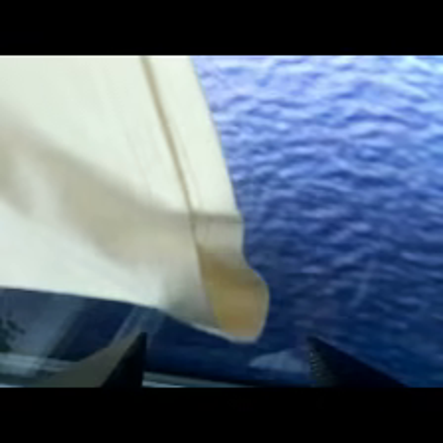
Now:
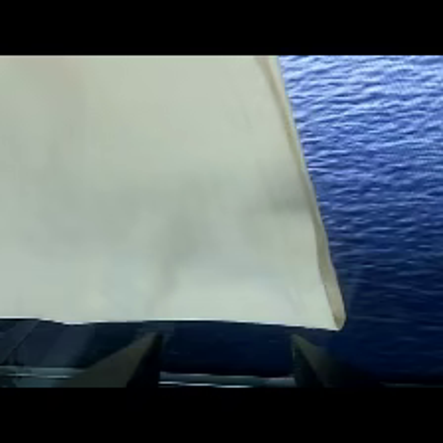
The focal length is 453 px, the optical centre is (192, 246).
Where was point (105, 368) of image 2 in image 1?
on the gripper
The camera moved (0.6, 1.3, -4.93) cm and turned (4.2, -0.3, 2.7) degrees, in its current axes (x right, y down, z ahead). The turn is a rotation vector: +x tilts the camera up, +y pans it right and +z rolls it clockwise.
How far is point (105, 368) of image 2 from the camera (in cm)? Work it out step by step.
Same point in image 1: it moves with the camera, so can't triangulate
Depth ≈ 15.3 cm
